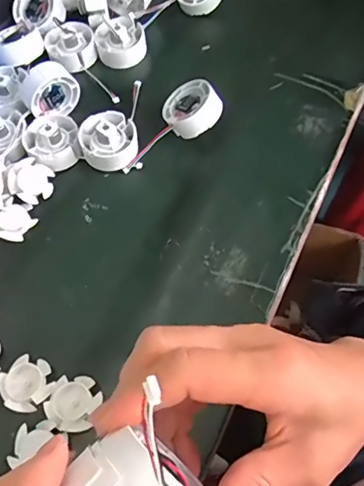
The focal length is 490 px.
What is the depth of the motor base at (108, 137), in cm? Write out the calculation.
Endpoints: (77, 139), (138, 139)
Actual size ≈ 5.9 cm
Size in pixels = 138 − 77 = 61 px
Distance = focal length × actual size / size in pixels = 490 × 5.9 / 61 = 47.4 cm
